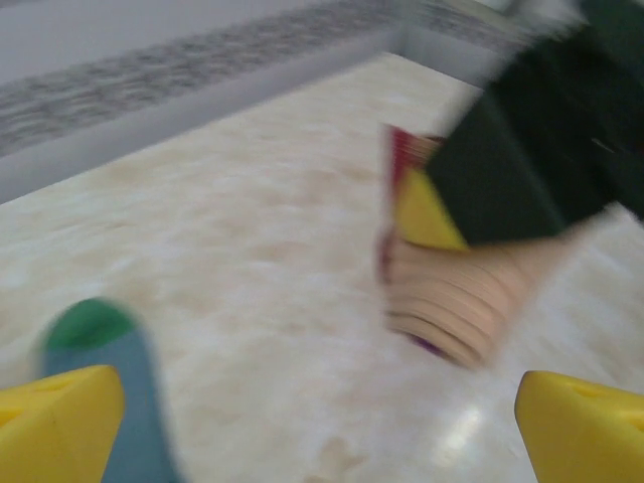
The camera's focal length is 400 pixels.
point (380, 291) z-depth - 36.2 cm
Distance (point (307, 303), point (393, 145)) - 19.4 cm
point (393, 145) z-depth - 19.1 cm
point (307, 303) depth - 35.1 cm
